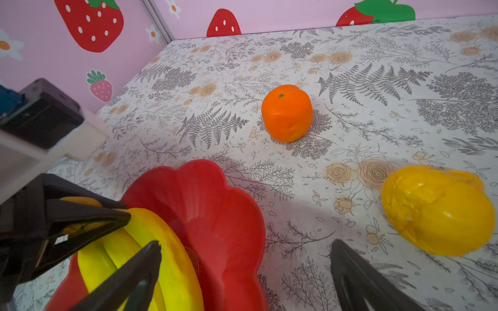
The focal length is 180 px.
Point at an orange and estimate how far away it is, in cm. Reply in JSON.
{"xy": [286, 107], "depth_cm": 23.0}
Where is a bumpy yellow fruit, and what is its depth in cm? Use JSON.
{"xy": [438, 206], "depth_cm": 13.0}
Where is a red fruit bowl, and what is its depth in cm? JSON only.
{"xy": [211, 214], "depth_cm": 23.1}
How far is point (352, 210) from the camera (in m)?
0.198
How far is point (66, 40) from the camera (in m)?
0.510
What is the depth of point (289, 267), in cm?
18.6
